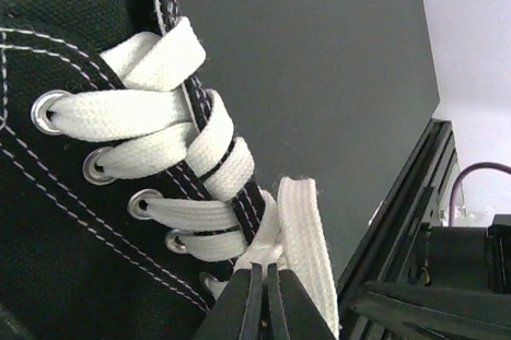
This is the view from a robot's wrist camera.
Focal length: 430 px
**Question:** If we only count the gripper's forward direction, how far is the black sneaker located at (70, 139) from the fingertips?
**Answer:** ~1.0 centimeters

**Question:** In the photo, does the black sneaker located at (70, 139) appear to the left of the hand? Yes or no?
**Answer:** yes

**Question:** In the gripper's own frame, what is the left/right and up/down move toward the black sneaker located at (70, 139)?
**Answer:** left by 4.1 centimeters and up by 3.3 centimeters

